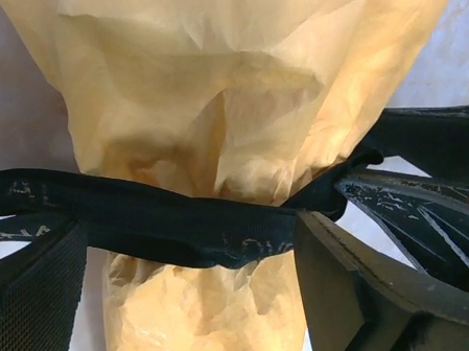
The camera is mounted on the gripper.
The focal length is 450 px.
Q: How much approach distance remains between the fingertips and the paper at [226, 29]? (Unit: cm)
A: 1.5 centimetres from the fingertips.
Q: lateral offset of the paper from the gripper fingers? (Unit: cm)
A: Looks like 0.7 centimetres right.
